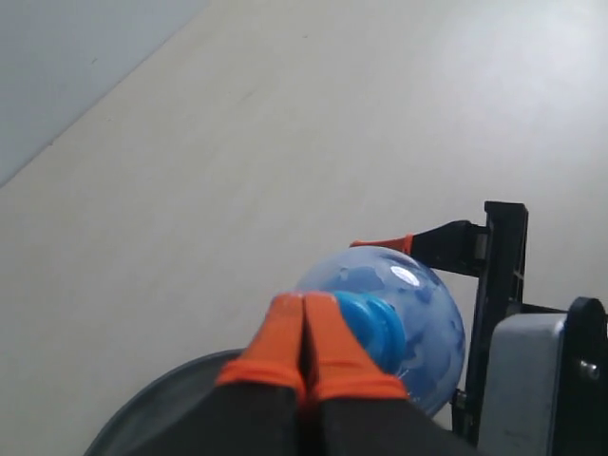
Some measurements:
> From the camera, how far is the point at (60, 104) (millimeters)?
roughly 483mm
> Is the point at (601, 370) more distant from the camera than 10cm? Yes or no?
yes
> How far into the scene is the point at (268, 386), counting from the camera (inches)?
roughly 3.0in
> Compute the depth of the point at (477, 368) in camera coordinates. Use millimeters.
roughly 212mm
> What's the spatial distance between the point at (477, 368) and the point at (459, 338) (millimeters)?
roughly 21mm
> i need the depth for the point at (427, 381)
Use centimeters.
roughly 19.0cm
